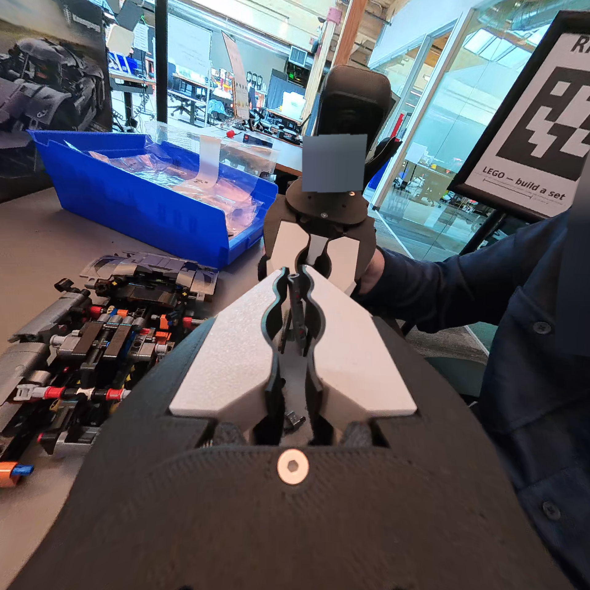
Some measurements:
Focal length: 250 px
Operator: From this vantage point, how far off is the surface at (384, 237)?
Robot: Looks like 321.9cm.
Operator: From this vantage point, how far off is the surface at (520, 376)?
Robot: Looks like 28.3cm.
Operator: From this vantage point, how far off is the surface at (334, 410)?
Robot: Looks like 6.8cm.
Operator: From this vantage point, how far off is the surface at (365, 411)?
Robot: Looks like 6.3cm.
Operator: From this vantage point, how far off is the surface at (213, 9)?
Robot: Looks like 448.9cm.
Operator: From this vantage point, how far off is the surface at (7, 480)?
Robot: Looks like 14.0cm.
